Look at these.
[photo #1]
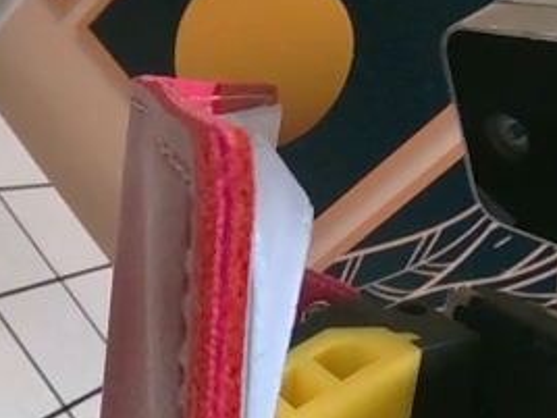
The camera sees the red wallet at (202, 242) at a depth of 6.7 cm.
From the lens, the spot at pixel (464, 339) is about 16.5 cm away.
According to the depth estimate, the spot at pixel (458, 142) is 75.1 cm from the camera.
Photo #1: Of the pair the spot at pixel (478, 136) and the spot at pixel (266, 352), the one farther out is the spot at pixel (478, 136).
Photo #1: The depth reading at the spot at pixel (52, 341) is 62.0 cm.
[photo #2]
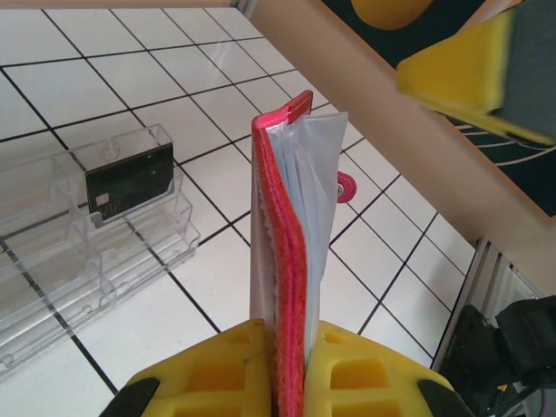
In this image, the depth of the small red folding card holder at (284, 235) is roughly 6.2 cm.
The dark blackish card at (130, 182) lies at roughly 30.6 cm from the camera.
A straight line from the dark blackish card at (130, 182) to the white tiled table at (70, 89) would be 21.6 cm long.
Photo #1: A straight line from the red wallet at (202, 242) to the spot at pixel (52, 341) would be 58.8 cm long.
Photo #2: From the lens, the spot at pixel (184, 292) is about 36.0 cm away.
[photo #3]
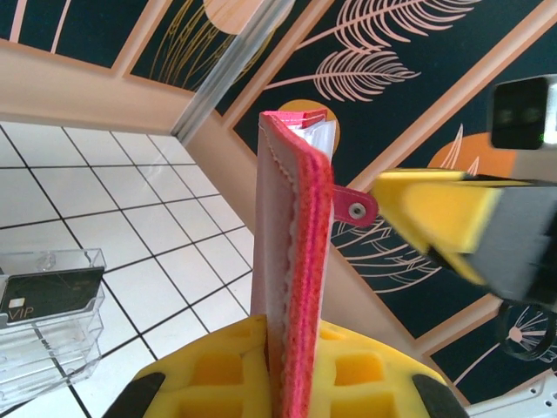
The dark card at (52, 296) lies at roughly 32.7 cm from the camera.
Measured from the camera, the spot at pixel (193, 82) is 83.0 cm away.
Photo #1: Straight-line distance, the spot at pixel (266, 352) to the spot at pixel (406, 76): 70.5 cm.
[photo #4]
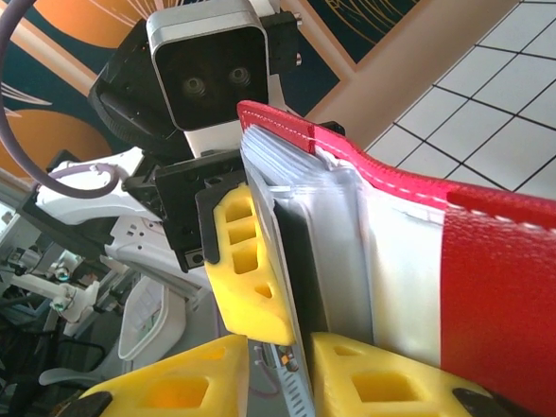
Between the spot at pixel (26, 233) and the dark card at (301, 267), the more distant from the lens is the spot at pixel (26, 233).
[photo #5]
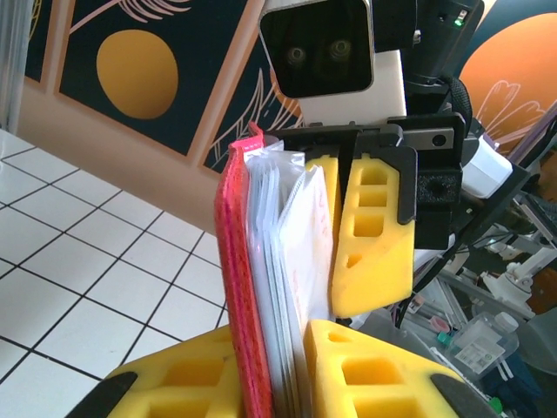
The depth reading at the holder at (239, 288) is 6.2 cm.
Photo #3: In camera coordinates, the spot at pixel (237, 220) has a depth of 80.6 cm.
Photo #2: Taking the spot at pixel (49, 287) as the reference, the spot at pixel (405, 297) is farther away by 20.3 cm.
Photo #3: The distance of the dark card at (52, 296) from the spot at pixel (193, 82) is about 63.7 cm.
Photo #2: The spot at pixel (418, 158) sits 72.9 cm from the camera.
